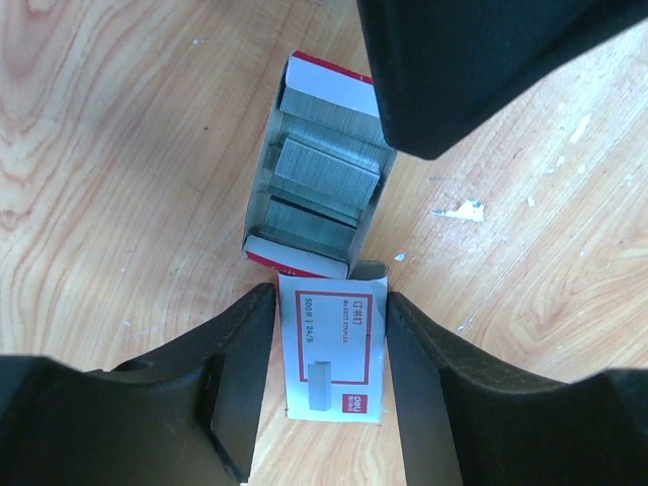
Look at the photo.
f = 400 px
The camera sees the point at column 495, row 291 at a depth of 15 centimeters.
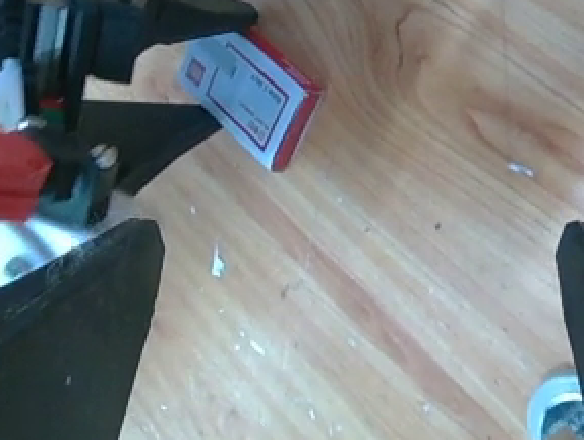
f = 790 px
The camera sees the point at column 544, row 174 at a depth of 25 centimeters.
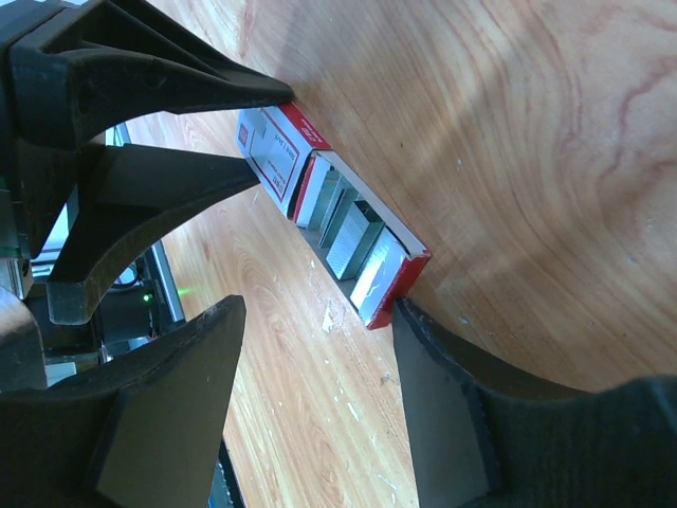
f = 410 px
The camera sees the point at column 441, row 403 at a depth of 9 centimeters.
